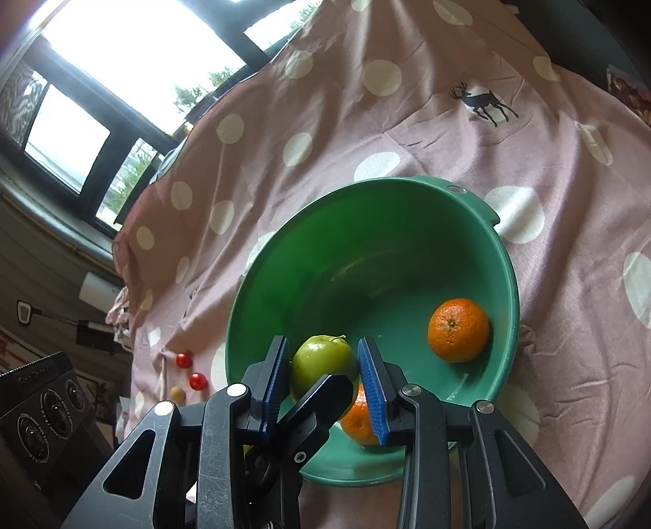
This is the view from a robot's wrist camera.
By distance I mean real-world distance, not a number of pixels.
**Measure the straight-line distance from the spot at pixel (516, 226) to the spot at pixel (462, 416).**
7 in

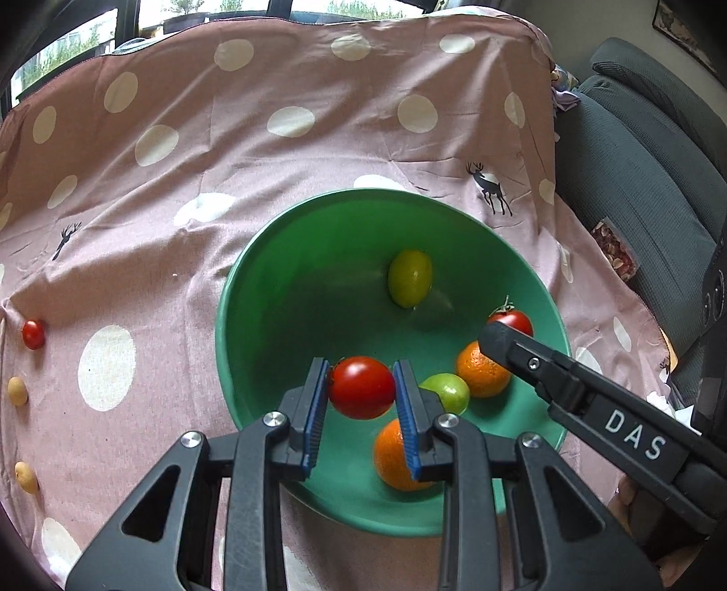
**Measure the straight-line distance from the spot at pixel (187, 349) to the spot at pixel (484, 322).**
9 in

